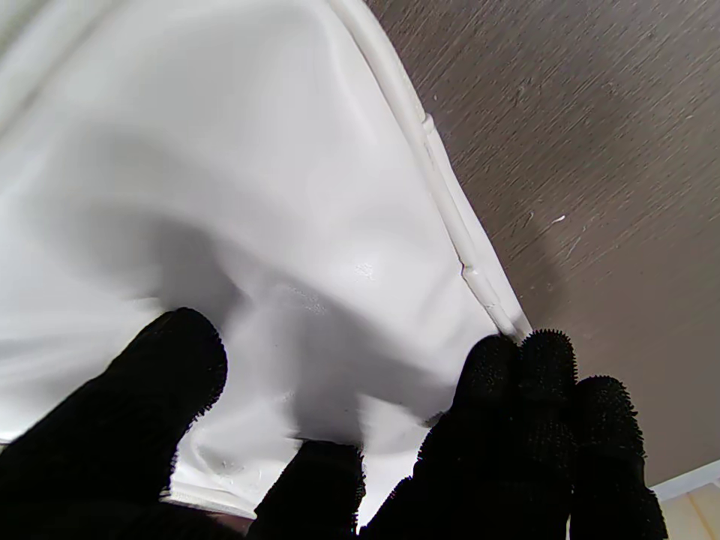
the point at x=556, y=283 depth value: 6.5 in.
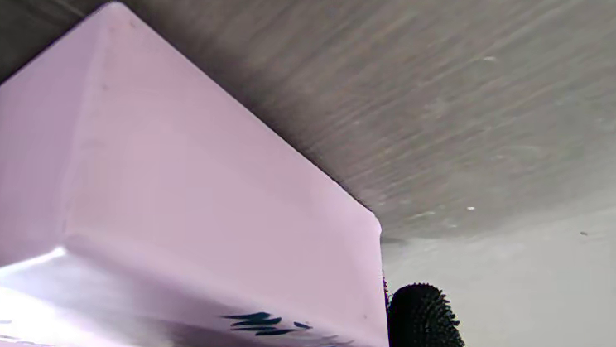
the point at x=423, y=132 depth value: 3.4 in.
